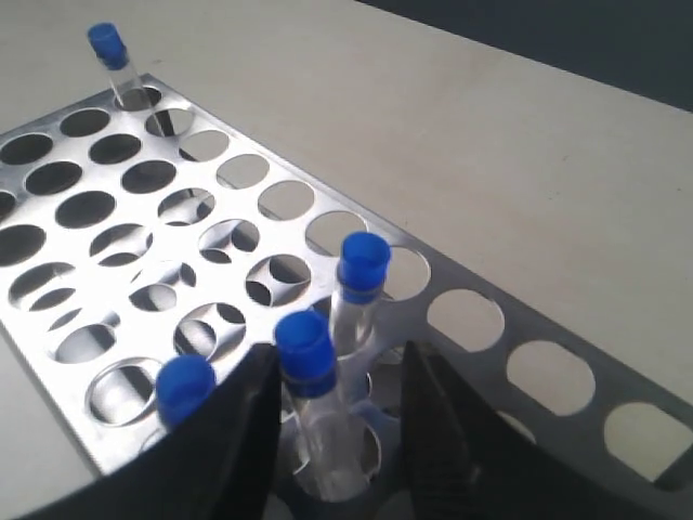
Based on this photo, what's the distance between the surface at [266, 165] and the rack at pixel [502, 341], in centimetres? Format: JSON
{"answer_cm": 11.5}
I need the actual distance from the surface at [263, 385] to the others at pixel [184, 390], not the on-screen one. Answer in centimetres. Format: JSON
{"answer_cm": 1.8}
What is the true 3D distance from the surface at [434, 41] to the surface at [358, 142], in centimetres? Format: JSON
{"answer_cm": 15.2}
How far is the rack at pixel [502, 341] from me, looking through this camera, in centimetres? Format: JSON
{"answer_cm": 14.6}
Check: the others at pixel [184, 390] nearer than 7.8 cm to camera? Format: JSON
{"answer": false}
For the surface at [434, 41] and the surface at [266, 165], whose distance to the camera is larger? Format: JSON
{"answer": "surface at [434, 41]"}
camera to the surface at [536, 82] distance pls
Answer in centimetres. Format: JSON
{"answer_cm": 39.4}
